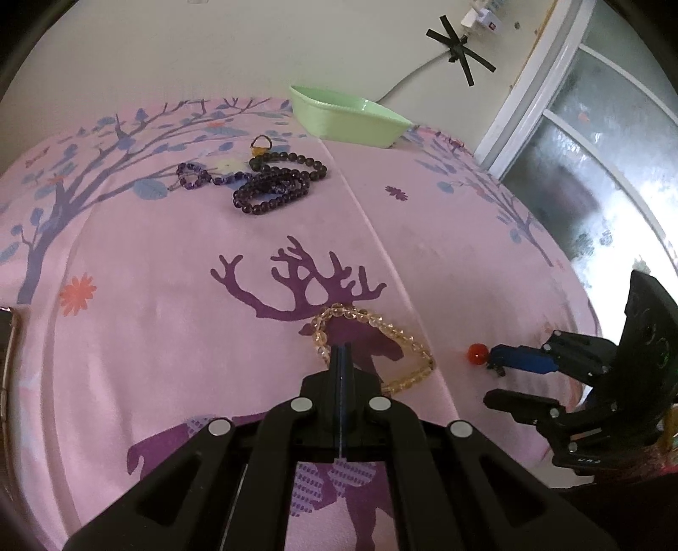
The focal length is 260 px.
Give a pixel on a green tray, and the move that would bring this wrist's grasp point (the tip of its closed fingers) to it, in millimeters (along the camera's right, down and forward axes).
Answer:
[350,115], offset (14, -258, 153)

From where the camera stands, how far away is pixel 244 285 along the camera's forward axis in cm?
14.6

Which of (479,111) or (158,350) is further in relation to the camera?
(479,111)

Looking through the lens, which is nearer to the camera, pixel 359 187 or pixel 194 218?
pixel 194 218

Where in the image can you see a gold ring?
(261, 144)

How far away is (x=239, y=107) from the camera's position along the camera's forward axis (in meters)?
0.342

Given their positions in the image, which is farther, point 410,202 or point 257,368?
point 410,202

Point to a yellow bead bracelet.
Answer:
(373, 343)

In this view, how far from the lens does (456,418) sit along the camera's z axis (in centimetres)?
13.5

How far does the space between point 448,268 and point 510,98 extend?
0.680 metres

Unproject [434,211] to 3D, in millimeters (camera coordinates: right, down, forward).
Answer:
(106, -87, 270)

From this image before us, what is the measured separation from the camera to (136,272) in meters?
0.125

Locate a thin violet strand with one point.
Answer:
(199, 176)

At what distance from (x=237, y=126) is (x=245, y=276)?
0.268 m

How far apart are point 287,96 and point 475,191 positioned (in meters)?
0.376

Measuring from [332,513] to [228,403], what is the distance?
7.4 cm

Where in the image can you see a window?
(602, 140)

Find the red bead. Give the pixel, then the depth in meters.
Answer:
(478, 353), 0.159 meters

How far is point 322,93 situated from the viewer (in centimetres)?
37.5

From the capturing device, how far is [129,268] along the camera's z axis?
0.409 ft

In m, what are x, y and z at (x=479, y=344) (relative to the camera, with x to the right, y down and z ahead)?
(0.100, 0.040, 0.164)

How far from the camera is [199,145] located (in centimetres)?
22.8

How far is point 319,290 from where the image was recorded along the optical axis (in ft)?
0.523
